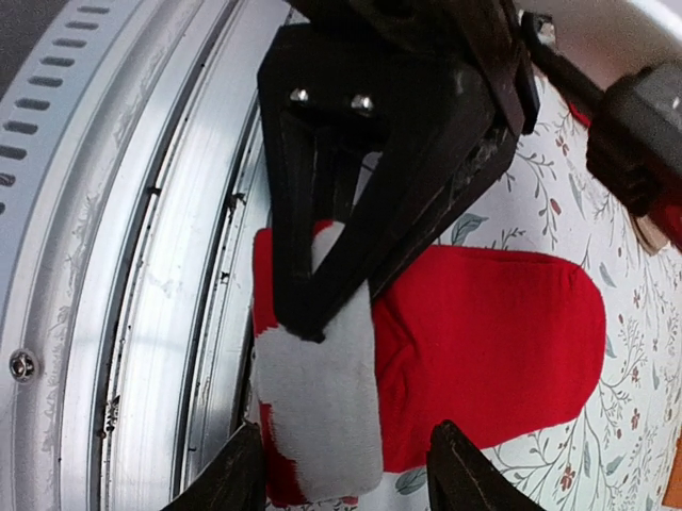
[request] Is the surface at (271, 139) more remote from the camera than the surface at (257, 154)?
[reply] No.
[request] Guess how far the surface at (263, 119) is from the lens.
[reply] 96 millimeters.
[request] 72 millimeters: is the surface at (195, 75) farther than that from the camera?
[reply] Yes.
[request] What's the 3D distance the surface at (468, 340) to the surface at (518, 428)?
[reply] 57 millimeters.
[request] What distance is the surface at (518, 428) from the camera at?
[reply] 144 millimeters.
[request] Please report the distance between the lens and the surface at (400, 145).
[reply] 73 millimeters.
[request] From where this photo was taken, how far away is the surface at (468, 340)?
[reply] 140 millimeters.
